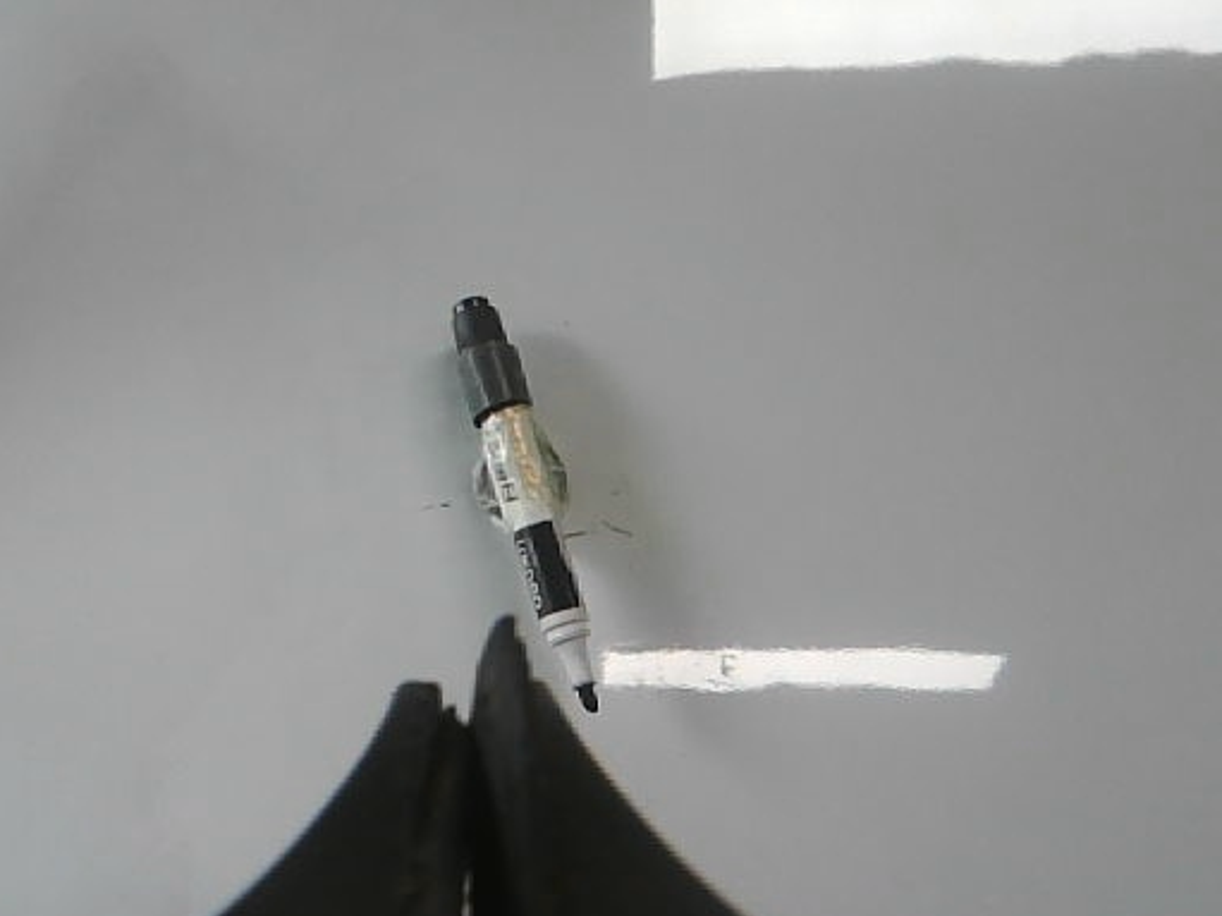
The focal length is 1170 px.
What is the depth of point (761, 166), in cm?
40.9
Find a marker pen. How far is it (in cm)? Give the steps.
Position in the image: (493, 383)
Endpoints: (470, 297), (581, 703)
Apparent size = sqrt((581 - 470)^2 + (703 - 297)^2) = 421 px
Real size ≈ 13.4 cm
Distance = focal length * real size / apparent size = 1170 * 13.4 / 421 = 37.2 cm
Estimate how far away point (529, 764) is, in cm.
10.2
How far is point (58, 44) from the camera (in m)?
0.428
